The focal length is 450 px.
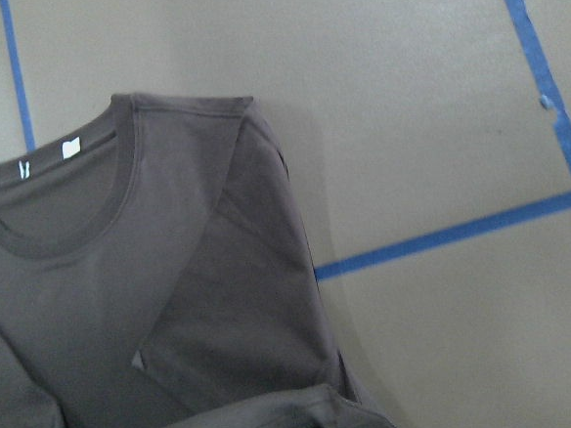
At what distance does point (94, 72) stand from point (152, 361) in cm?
24.6

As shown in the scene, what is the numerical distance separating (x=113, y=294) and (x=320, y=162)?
0.639 ft

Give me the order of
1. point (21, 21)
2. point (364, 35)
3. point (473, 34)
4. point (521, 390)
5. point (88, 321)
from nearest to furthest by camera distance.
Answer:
point (521, 390) → point (473, 34) → point (364, 35) → point (88, 321) → point (21, 21)

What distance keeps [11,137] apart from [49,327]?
0.178 metres

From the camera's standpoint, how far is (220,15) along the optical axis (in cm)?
35.5

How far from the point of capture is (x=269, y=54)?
0.339 m

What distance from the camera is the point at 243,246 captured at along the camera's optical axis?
1.078 ft

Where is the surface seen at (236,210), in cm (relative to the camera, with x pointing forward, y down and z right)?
(33.2, -0.3, -3.6)

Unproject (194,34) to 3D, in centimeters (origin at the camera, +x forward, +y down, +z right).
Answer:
(36.2, -14.3, -7.3)

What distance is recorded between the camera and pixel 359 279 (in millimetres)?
305

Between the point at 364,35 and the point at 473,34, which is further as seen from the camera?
the point at 364,35

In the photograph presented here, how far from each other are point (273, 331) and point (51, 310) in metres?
0.201

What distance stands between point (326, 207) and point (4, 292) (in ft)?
0.983

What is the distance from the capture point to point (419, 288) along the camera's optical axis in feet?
0.956

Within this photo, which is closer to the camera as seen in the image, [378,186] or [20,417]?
[378,186]

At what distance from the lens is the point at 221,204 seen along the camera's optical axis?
0.337 m

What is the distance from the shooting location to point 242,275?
0.326 metres

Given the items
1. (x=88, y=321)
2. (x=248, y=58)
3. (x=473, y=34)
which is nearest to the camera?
(x=473, y=34)

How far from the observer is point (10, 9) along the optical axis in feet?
1.407

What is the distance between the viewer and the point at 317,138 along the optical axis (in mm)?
322

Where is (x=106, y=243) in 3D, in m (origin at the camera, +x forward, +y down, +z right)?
(0.371, 0.024, -0.146)

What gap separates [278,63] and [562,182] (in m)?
0.207
